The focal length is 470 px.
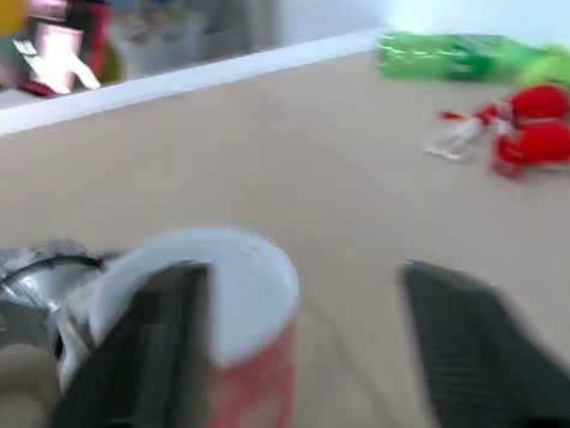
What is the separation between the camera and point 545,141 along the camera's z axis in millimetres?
475

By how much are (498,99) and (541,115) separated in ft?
0.253

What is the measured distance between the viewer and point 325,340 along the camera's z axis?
30.8cm

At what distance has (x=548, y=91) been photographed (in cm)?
56.5

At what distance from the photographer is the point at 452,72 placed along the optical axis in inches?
27.76

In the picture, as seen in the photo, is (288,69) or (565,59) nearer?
(565,59)

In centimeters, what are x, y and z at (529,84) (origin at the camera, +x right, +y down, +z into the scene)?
(30.7, -16.2, 60.4)

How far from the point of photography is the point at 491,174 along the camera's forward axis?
474 millimetres

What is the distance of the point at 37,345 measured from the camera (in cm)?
27.0

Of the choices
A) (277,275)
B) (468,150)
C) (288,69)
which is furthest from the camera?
(288,69)

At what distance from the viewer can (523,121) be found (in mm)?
563

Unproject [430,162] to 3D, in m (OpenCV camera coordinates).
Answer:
(0.152, -0.053, 0.497)

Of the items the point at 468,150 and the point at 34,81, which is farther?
the point at 34,81

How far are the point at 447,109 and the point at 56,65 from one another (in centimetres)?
80.2

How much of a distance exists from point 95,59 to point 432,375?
981 millimetres

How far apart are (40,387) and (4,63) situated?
984 mm

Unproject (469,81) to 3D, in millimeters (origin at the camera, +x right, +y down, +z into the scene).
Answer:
(265, -191, 690)

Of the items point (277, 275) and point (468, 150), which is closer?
point (277, 275)

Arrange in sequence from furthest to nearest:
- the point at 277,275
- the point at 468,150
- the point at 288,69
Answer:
the point at 288,69
the point at 468,150
the point at 277,275

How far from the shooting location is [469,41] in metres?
0.693

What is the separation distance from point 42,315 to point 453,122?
49.6 centimetres

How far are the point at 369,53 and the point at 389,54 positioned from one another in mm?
109

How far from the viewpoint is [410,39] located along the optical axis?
72.0cm
